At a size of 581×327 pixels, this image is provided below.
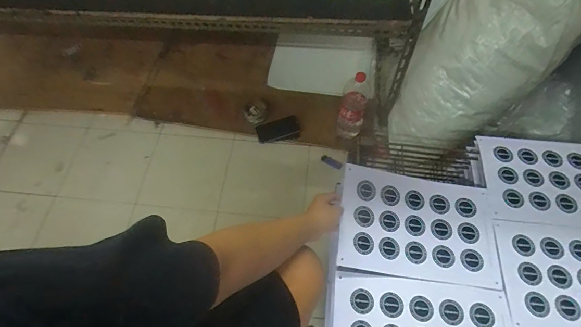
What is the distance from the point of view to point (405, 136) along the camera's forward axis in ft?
3.749

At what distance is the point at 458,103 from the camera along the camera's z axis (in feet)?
3.321

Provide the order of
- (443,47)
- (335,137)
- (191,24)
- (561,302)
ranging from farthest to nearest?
(335,137), (443,47), (191,24), (561,302)

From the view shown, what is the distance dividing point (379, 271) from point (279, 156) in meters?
0.676

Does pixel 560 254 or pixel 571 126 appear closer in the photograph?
pixel 560 254

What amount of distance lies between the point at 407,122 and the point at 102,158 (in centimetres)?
116.4

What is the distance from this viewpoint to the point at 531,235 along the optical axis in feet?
2.199

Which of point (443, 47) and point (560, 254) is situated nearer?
point (560, 254)

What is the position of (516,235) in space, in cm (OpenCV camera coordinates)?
(47.0, 15.0, 67.2)

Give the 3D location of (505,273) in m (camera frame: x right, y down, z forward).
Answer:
(0.427, 0.218, 0.641)

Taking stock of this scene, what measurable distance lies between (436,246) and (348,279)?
0.644 feet

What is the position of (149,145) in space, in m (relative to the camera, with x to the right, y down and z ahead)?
(-0.553, -0.071, 1.268)

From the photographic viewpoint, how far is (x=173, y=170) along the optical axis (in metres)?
1.258

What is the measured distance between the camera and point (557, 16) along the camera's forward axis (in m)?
0.825

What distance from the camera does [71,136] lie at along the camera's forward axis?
1.299 m

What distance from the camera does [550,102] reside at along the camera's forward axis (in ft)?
3.664

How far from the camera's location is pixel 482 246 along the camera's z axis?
66.4 centimetres

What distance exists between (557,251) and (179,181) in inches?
45.26

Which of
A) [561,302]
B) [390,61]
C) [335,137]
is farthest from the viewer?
[390,61]

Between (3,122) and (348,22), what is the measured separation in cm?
140.0

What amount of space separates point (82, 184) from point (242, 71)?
2.498 feet

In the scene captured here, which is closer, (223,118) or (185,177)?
(185,177)

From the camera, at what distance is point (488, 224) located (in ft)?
2.246
